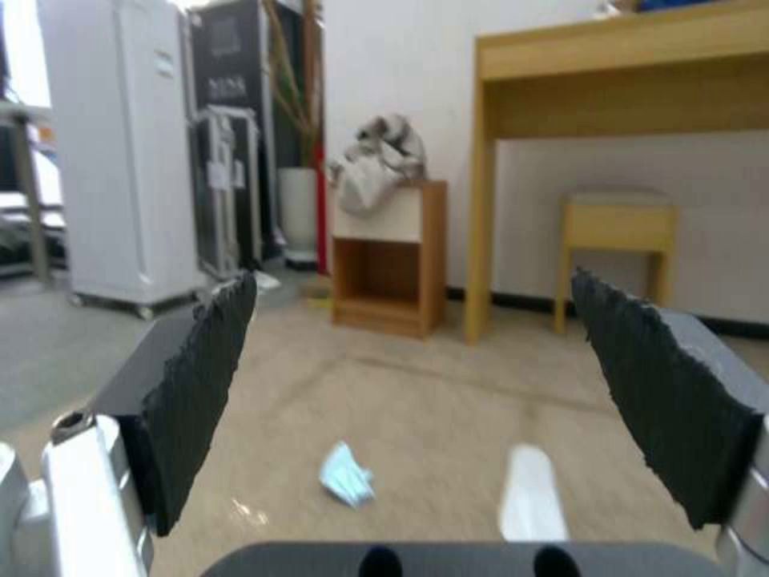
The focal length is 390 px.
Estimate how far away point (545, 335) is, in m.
1.45
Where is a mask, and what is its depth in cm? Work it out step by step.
Pixel: (346, 477)
Opposite edges: (326, 456), (369, 499)
Size in the image = √((369 − 326)² + (499 − 456)²) = 61 px
Real size ≈ 11.7 cm
Depth = focal length × real size ÷ size in the image = 390 × 11.7 ÷ 61 = 74.8 cm
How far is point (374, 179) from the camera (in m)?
1.35
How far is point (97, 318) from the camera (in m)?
1.68
